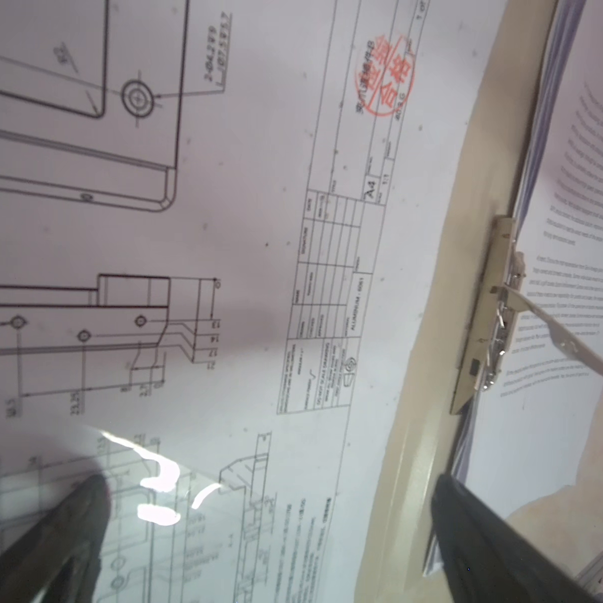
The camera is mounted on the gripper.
In the end effector frame, what up/down move lines me up with the drawing sheet seen at 123,202? Measure in inches. Roughly is fine. Reply in plain English. A correction of 3 inches up.
Is the drawing sheet seen at 123,202 further left than the gripper is? Reply YES or NO. YES
